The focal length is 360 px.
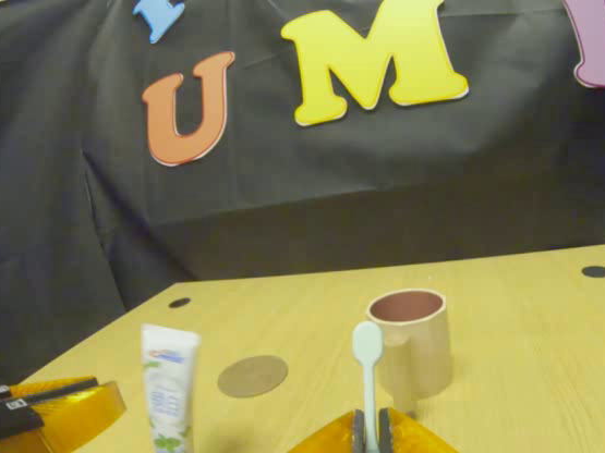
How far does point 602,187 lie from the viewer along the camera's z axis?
47.7 centimetres

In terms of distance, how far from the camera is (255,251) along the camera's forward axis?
2.599ft

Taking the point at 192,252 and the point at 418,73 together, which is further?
the point at 192,252

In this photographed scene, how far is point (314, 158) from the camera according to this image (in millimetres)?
685

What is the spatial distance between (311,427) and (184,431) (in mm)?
137

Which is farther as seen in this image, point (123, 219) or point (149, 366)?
point (123, 219)

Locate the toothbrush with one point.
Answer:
(367,372)

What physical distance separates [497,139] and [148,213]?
832 mm

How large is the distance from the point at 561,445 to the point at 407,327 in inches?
7.19

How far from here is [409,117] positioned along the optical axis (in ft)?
1.946

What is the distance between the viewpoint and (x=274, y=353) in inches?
17.68

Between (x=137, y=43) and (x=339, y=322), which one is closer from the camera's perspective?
(x=339, y=322)

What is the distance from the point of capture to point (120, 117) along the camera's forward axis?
835 millimetres

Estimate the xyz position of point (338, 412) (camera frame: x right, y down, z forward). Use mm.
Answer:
(27, 209, 300)

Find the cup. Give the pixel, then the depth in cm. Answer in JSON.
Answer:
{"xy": [411, 340], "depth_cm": 26.9}

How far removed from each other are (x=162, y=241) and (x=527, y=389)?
870 mm

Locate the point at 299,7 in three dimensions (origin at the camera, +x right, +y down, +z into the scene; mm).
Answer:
(-44, -561, 637)

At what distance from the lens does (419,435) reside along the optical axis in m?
0.102

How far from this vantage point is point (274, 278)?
2.582 feet
